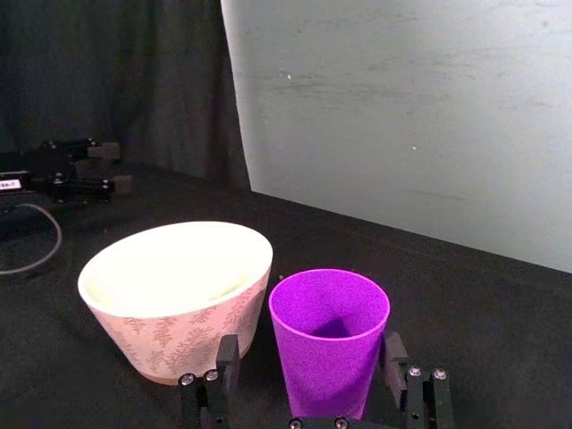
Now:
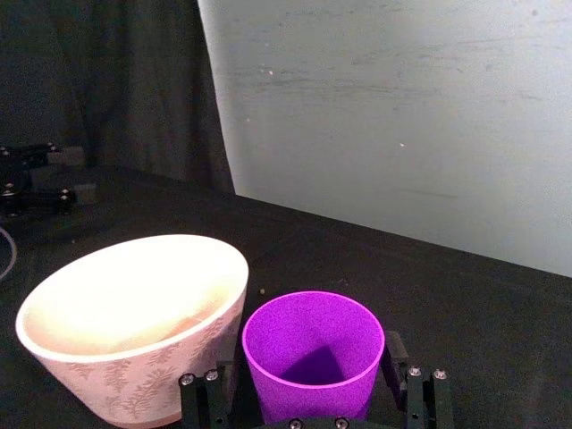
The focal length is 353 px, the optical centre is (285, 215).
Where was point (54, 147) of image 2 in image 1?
[93, 142]
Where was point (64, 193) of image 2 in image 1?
[105, 183]
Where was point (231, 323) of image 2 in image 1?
[258, 295]
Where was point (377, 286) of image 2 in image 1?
[386, 276]
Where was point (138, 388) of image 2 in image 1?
[179, 344]
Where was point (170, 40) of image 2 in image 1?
[194, 45]
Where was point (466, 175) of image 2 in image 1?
[476, 178]
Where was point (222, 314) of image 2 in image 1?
[252, 285]
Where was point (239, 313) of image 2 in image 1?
[265, 287]
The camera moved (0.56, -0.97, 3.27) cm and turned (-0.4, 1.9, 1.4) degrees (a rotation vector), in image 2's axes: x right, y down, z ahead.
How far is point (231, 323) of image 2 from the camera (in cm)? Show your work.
Same point in image 1: (258, 295)
Lens distortion: small
Corrected for the turn = (258, 295) rotated by (0.4, -1.9, -1.4) degrees = (248, 293)
Shift in y = 293 - 323 = -30 px
Pixels from centre = 293 - 215 = 78 px
Depth = (focal length · move down - pixels from centre · move ahead) / shift = (353 · (-0.97) - 78 · 3.27) / (-30) = (-342.41 - 255.06) / (-30) = -597.47 / (-30) = 19.9 cm
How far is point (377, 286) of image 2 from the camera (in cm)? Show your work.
Same point in image 1: (386, 276)
Lens distortion: small
Corrected for the turn = (386, 276) rotated by (0.4, -1.9, -1.4) degrees = (375, 271)
Shift in y = 271 - 286 = -15 px
Pixels from centre = 271 - 215 = 56 px
Depth = (focal length · move down - pixels from centre · move ahead) / shift = (353 · (-0.97) - 56 · 3.27) / (-15) = (-342.41 - 183.12) / (-15) = -525.53 / (-15) = 35.0 cm
